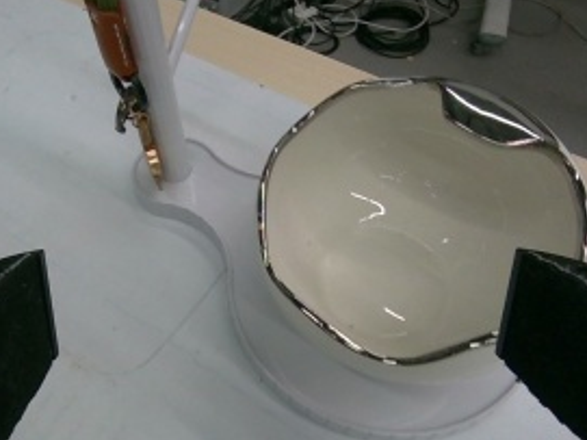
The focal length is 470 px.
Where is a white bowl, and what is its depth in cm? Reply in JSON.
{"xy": [421, 180], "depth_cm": 23.8}
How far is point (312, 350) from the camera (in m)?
0.241
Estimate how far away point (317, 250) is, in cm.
25.5
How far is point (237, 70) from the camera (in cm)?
39.3
